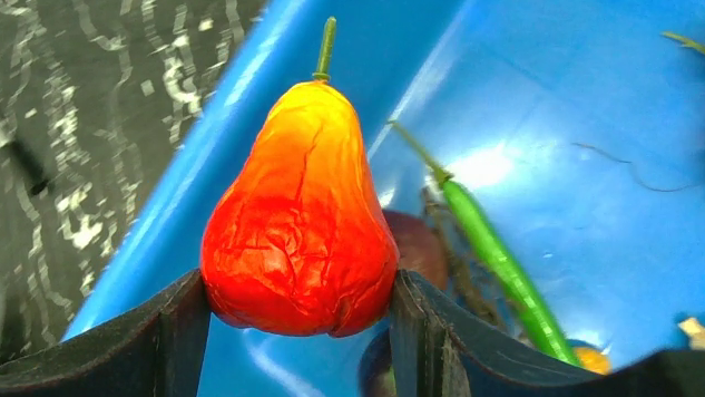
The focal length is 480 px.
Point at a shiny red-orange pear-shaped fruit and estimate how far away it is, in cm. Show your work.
Location: (301, 220)
Edges: (213, 211), (369, 168)
Apparent size = √((369 − 213)² + (211 − 168)²) = 162 px
Actual size ≈ 4.5 cm
Distance = focal length × actual size / apparent size = 480 × 4.5 / 162 = 13.3 cm
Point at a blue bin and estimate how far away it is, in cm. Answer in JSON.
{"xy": [546, 85], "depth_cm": 26.5}
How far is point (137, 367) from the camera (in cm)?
8.3
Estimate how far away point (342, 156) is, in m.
0.134
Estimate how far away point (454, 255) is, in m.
0.263
